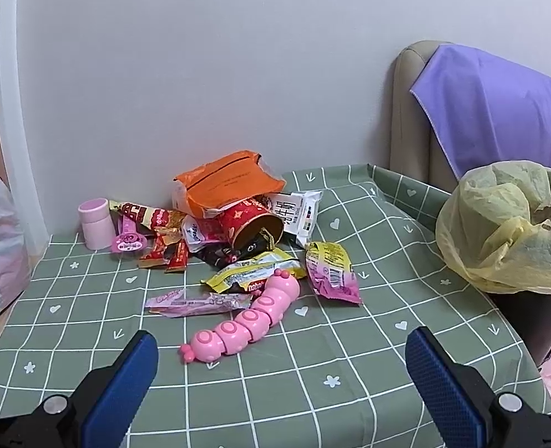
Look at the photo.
<question>How distant is the point at <252, 61> from the wrappers at <239, 235>?</question>
<answer>281 mm</answer>
<question>What's the distance from my viewpoint to the point at <521, 257>?</question>
<answer>263 mm</answer>
<question>How much distance separates the camera from the point at <45, 376>?</question>
<answer>256 mm</answer>
<question>Give a pixel on the white wall, and its distance along the optical axis in mm.</question>
<answer><201, 30>, 458 mm</answer>
<question>Point to the desk, then give the depth in mm.</question>
<answer><284, 418>, 222 mm</answer>
